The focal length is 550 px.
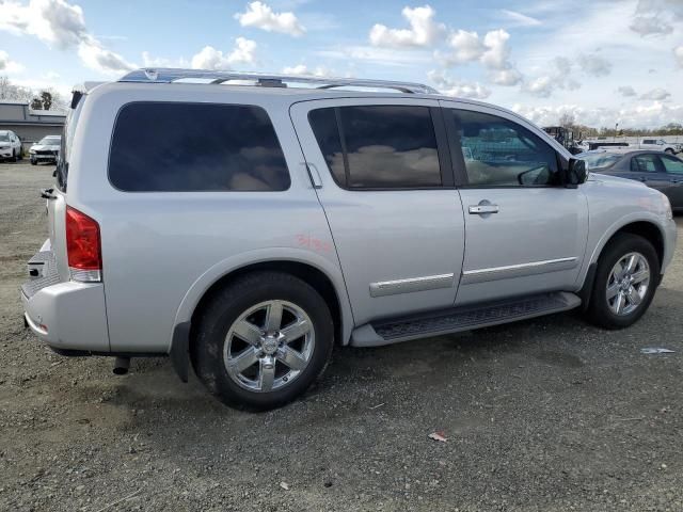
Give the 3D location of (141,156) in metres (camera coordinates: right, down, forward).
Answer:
(-1.06, -0.53, 2.91)

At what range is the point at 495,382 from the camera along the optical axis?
3.73 m

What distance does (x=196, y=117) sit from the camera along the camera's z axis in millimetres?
3064

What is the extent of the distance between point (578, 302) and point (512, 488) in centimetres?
223

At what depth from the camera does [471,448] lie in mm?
2939

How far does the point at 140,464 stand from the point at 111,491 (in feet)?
0.74

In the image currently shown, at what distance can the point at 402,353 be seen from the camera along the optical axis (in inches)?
166

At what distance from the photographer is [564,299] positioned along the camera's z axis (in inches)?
172

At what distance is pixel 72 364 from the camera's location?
3.91 m

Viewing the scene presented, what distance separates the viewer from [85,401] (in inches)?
134

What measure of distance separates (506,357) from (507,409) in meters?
0.83

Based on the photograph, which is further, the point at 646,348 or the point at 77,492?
the point at 646,348

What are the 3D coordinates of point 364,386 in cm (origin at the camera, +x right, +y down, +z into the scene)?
(15, 87, 366)

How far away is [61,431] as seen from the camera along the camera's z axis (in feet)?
10.1

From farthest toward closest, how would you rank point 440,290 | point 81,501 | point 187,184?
point 440,290 → point 187,184 → point 81,501

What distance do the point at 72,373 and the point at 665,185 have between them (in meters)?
11.4

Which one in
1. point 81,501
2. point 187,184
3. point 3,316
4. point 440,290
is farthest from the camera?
point 3,316

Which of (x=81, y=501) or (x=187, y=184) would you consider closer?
(x=81, y=501)

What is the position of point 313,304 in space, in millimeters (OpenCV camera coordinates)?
(-169, 290, 3271)

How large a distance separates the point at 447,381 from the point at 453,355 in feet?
1.52

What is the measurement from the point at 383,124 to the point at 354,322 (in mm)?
1311

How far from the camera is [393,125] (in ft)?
11.9

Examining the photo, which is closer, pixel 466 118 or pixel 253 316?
pixel 253 316
